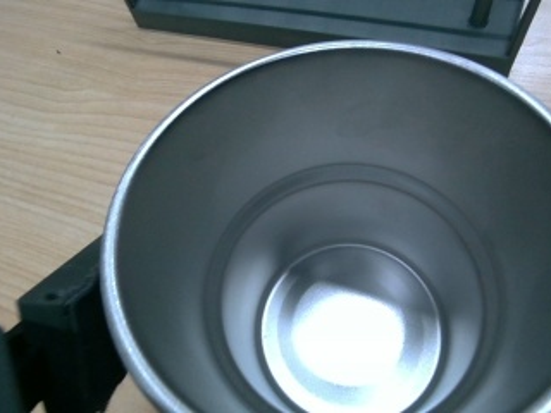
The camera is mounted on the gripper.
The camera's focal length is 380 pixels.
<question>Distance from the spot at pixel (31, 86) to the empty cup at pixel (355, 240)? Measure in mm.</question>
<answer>Roughly 234 mm</answer>
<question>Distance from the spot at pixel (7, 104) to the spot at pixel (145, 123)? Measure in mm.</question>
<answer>Roughly 99 mm</answer>
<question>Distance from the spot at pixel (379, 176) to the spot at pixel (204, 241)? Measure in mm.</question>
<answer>Roughly 43 mm</answer>
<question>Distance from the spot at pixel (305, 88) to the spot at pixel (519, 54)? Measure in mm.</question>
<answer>Roughly 171 mm</answer>
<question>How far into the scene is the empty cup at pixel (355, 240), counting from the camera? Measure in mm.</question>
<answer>Roughly 113 mm</answer>
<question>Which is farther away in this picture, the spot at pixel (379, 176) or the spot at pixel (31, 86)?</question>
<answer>The spot at pixel (31, 86)</answer>
